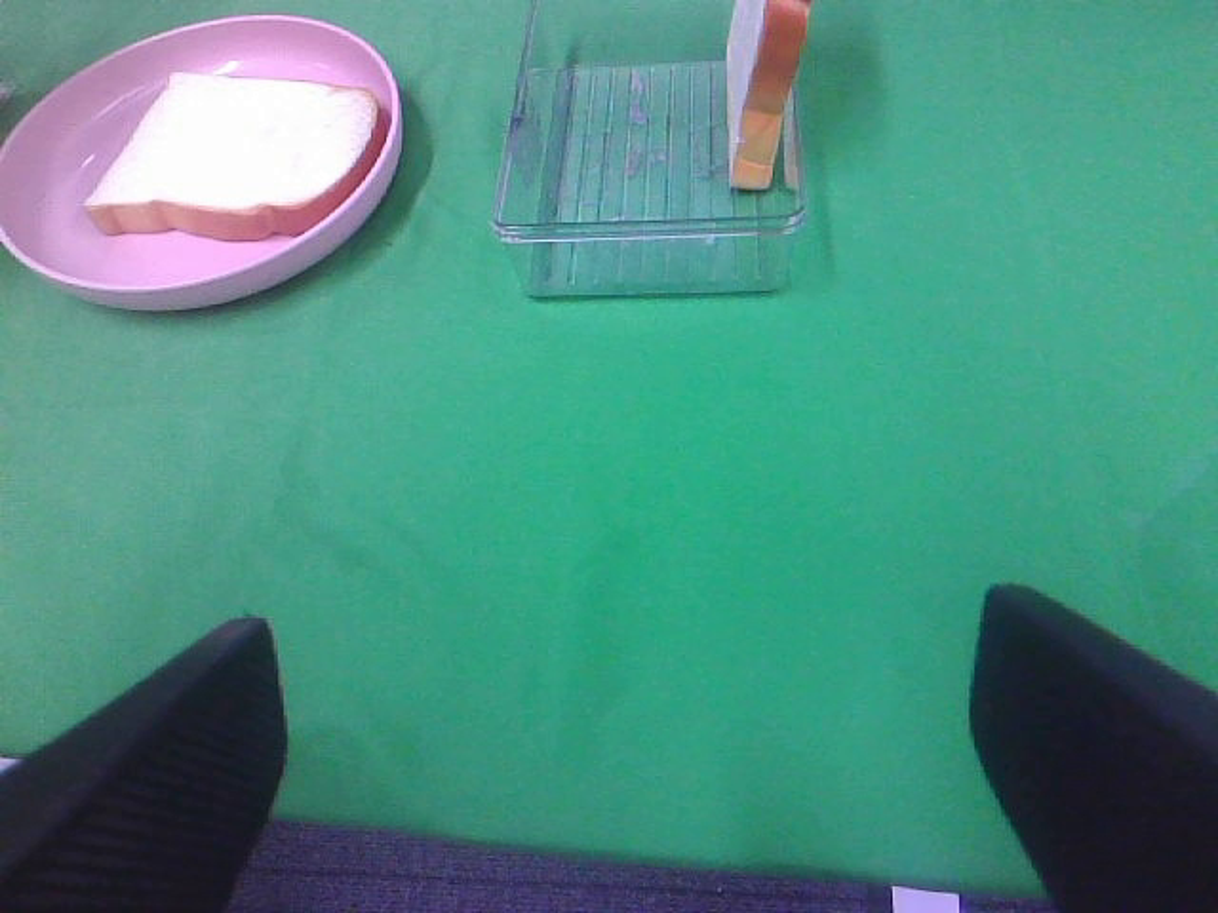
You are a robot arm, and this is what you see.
**Question:** Would the right arm have the shorter reach to the plate at x=58, y=153, if arms stood at the photo's left and right edges?
**Answer:** No.

**Question:** To centre the plate at x=58, y=153 in the frame, would a right or left pan of the camera help?
**Answer:** Left.

